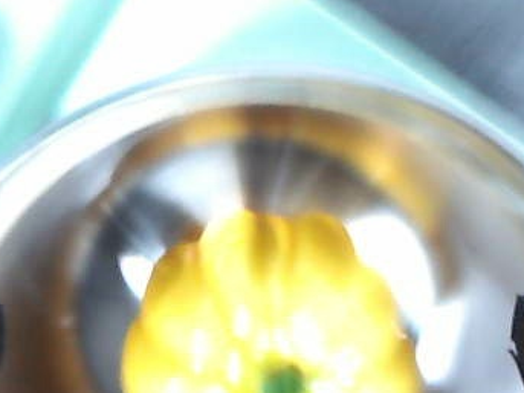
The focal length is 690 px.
The end effector reaches the glossy yellow pumpkin with its fingertips after moving 0 cm to the right, 4 cm down and 4 cm forward.
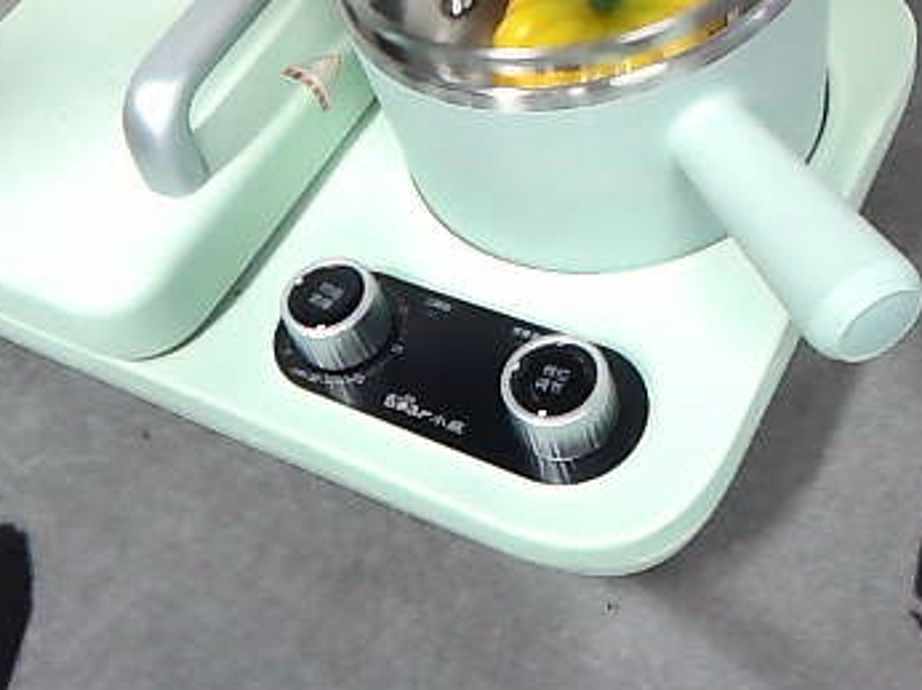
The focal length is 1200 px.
The end effector reaches the pumpkin at <603, 1> with its fingertips after moving 4 cm to the right, 1 cm up and 29 cm forward.
